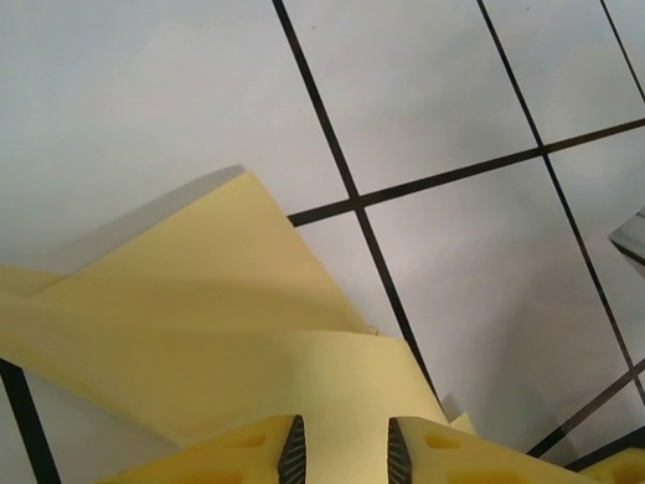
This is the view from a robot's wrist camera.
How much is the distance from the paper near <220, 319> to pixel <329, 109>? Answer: Approximately 0.077 m
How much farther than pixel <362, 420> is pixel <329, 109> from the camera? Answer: Approximately 0.026 m
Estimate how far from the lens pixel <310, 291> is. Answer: Approximately 0.140 m
